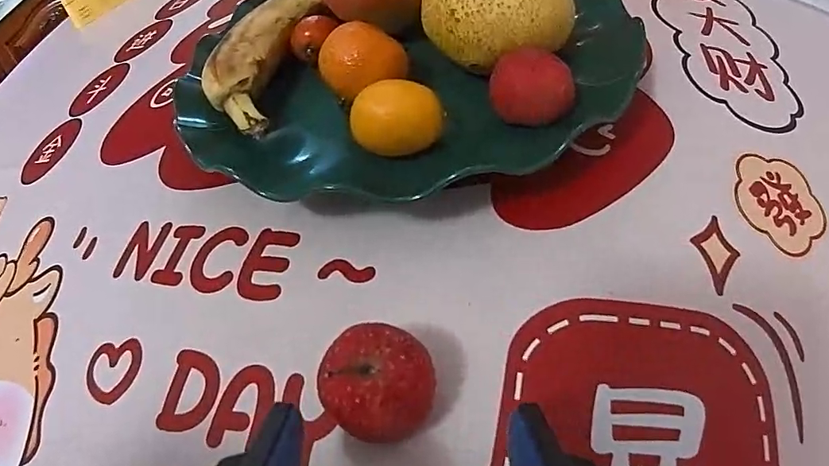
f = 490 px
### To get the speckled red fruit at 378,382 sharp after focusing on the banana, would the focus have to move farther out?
no

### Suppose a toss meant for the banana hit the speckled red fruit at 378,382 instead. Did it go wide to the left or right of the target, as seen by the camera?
right

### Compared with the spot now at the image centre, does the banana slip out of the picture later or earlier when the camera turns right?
earlier

